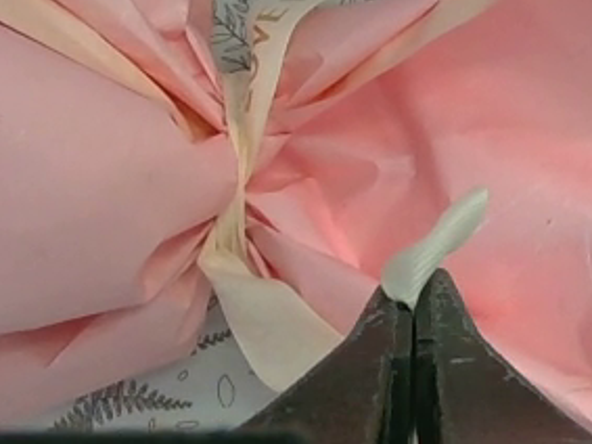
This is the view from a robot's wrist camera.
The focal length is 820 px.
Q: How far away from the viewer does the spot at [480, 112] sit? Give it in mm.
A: 223 millimeters
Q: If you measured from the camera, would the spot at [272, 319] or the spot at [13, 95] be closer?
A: the spot at [13, 95]
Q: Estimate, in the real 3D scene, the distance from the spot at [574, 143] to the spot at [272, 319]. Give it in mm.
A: 96 millimeters
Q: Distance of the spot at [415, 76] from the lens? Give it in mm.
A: 230 millimeters
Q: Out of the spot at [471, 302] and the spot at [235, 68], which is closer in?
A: the spot at [471, 302]
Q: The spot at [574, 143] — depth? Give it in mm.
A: 212 millimeters
